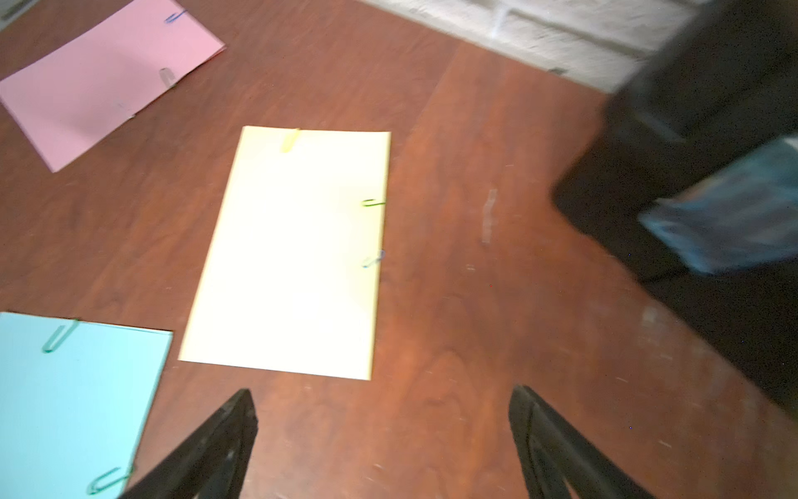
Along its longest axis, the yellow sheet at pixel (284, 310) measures twenty-one centimetres.
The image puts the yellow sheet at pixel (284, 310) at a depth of twenty-three centimetres.
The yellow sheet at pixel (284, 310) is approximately fifteen centimetres in width.
